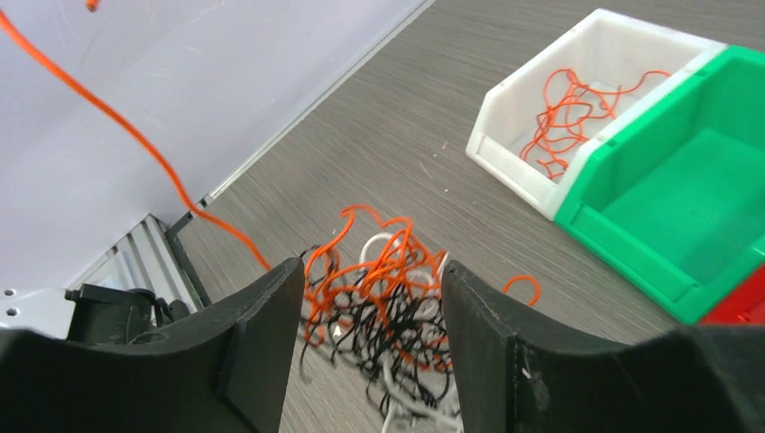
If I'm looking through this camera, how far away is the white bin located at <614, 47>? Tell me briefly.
It's about 37.6cm away.
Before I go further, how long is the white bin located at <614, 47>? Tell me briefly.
18.7cm.
